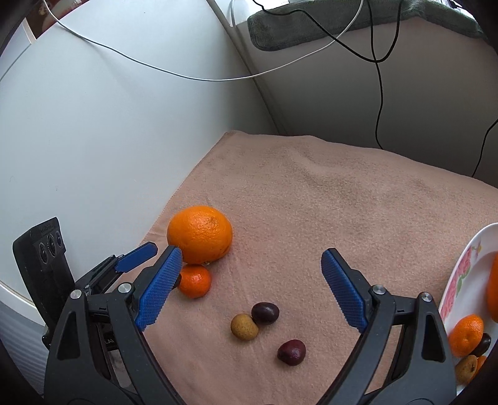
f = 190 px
The large orange @ (201, 231) is how far from the camera? Reply in plain English.

The range from the camera to the large orange @ (201, 231) is 17.6 cm.

Could a parallel gripper set to 3.9 cm close around the large orange @ (201, 231)? Reply YES or NO.

NO

